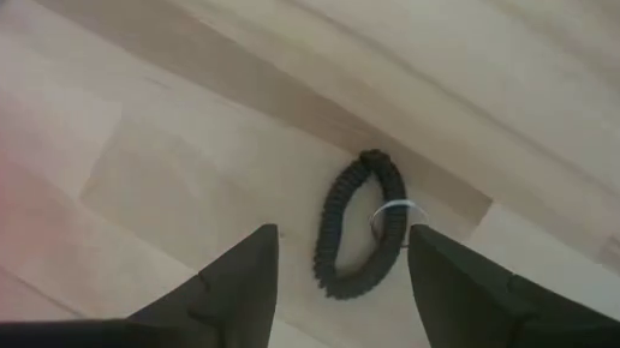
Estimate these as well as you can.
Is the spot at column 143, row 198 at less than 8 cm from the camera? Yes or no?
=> No
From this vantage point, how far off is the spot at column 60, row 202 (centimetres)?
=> 17.5 cm
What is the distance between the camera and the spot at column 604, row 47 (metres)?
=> 0.158 m
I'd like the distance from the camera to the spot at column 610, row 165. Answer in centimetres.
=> 16.3 cm
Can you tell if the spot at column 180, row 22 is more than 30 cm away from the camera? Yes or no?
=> No
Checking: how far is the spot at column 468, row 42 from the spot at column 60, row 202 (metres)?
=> 0.191 m
